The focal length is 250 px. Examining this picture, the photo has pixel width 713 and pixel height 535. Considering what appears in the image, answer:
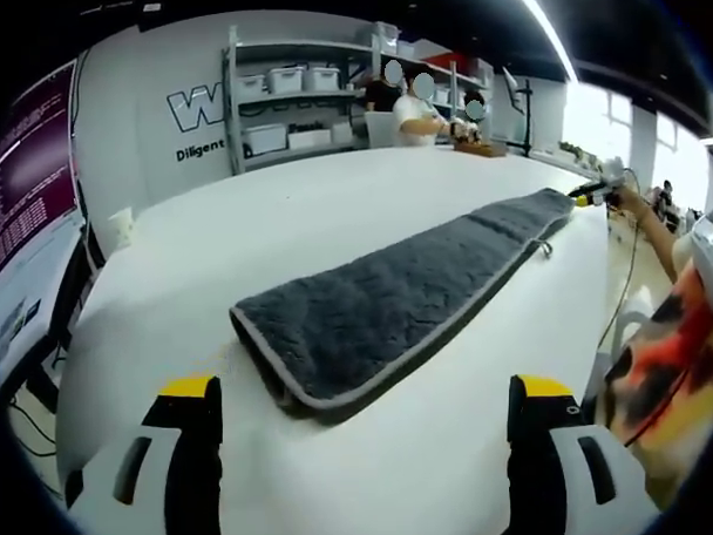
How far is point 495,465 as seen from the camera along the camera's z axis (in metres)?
0.094

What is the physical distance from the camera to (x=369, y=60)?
2.241 m

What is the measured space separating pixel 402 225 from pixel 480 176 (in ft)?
1.678

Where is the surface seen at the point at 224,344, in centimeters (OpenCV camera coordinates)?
(-11.4, 6.5, 18.5)

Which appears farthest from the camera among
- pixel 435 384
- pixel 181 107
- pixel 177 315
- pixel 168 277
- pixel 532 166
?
pixel 181 107

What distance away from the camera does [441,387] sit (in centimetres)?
14.8

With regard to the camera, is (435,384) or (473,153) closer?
(435,384)

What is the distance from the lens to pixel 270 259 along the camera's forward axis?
30.4cm

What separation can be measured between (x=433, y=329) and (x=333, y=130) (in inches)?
109.03

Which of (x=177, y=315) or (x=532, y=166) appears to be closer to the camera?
(x=177, y=315)

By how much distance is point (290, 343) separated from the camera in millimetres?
150

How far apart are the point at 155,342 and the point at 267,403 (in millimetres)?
152

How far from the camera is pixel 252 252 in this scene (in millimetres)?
322

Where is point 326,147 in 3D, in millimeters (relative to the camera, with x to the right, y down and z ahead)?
(-315, -1239, 2349)

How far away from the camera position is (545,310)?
195mm

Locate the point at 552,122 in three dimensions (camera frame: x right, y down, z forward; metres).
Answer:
(4.190, -3.163, 3.394)

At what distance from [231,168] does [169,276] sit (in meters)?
2.467

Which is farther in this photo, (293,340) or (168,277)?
(168,277)

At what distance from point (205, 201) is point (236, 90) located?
1.578m

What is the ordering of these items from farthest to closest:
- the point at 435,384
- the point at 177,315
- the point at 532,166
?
the point at 532,166, the point at 177,315, the point at 435,384

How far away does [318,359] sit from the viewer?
148 mm

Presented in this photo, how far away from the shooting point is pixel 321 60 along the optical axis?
7.207 feet

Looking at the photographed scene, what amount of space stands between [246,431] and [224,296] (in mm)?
159
